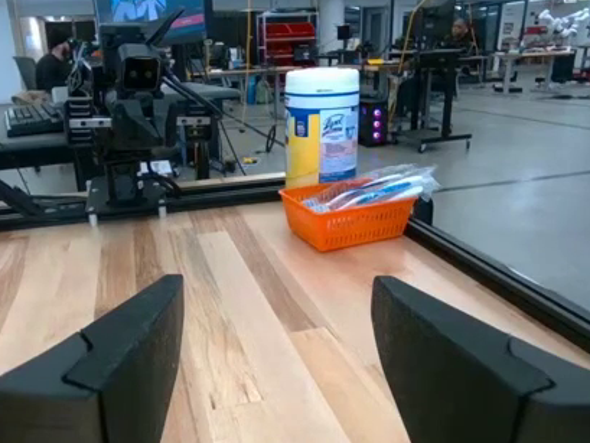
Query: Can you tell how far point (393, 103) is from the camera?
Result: 4.76 m
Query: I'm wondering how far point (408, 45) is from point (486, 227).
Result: 2.37 m
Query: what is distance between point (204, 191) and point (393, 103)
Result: 4.25 m
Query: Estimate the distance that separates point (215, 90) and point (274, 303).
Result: 0.88 m
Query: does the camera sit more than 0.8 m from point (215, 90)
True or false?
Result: true
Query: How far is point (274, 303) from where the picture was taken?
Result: 0.49 m
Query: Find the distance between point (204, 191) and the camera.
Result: 0.81 m
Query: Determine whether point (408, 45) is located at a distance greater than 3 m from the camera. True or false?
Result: true
